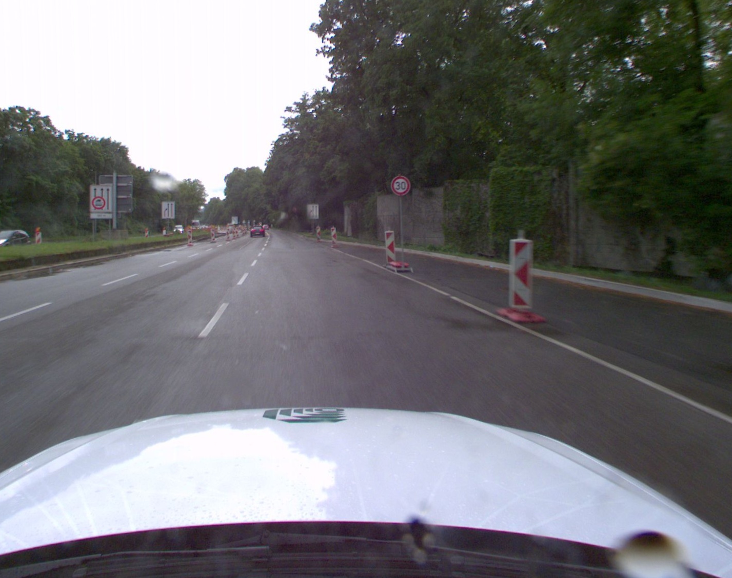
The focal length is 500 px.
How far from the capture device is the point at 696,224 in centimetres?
1110

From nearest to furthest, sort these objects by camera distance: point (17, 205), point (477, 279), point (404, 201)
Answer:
point (477, 279), point (404, 201), point (17, 205)

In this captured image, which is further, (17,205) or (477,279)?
(17,205)

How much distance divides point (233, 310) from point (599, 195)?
8.18 metres

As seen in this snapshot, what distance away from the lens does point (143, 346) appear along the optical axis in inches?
242

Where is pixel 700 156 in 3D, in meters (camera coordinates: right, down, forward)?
(7.76, -3.17, 12.62)

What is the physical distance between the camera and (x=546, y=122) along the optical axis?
17.2 m

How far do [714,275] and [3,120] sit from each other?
61048 millimetres

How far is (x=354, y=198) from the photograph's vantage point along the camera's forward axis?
51.9 metres

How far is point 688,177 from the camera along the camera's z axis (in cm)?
1046

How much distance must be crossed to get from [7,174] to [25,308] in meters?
50.6

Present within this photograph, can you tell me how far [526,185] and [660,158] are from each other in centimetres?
1103

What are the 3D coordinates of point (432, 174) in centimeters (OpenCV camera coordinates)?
(438, -790, 3462)

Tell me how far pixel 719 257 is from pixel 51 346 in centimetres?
1197

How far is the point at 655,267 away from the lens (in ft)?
55.5

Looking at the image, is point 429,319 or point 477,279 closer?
point 429,319

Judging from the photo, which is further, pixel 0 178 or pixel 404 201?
pixel 0 178

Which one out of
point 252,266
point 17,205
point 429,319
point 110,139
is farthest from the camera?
point 110,139

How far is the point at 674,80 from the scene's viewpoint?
1449cm

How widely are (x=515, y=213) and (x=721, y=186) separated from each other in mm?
11098

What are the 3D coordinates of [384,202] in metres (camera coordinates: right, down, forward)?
(1.24, -6.38, 36.76)

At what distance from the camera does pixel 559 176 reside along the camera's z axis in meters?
20.5

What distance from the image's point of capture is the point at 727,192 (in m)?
10.2
